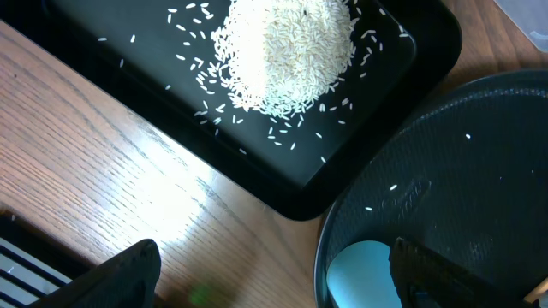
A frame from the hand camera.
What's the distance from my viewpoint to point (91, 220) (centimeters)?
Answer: It's roughly 24.7 centimeters from the lens.
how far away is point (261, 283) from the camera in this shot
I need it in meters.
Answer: Point (261, 283) sits about 0.281 meters away.
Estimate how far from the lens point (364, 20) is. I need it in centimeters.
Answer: I'd say 21.9 centimeters.
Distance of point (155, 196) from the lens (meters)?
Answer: About 0.246 meters.
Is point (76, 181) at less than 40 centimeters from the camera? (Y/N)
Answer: Y.
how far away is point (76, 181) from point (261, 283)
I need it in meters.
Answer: Looks like 0.195 meters.
